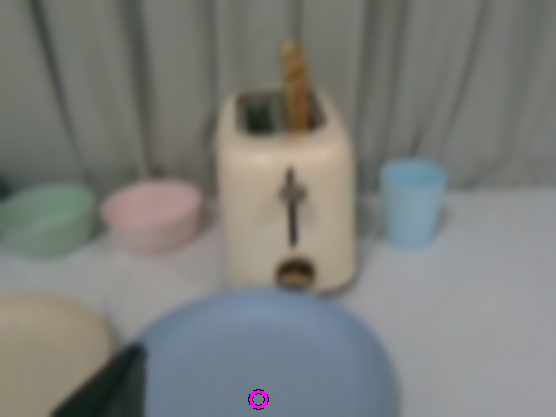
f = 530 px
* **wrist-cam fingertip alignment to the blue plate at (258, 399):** Left 1.6 in; down 10.3 in.
